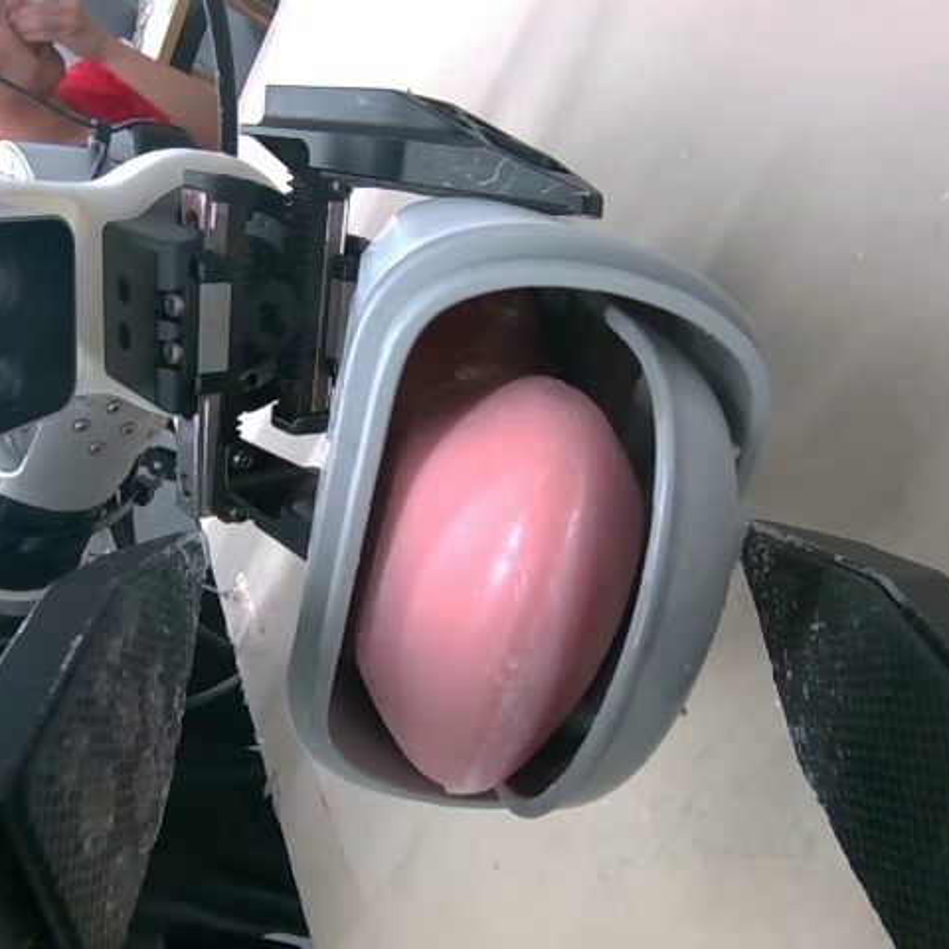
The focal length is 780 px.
The real-world width of the pink soap bar at (x=495, y=572) is close to 2.4 cm.
Judging from the image, the pink soap bar at (x=495, y=572) is about 4.0 cm long.
The estimated depth of the pink soap bar at (x=495, y=572) from the camera is 6.6 cm.
